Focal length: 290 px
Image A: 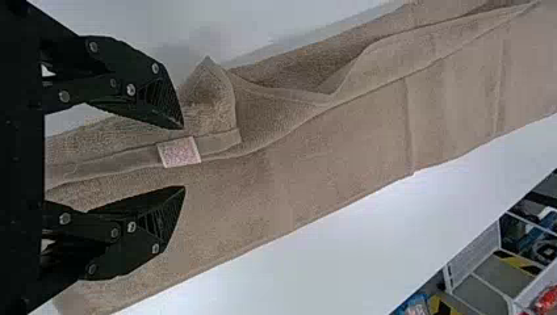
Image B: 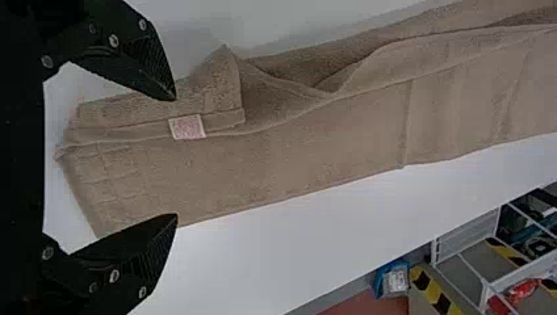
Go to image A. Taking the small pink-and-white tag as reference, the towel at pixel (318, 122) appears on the right side in the photo.
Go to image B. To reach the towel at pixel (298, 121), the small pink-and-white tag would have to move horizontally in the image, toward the right.
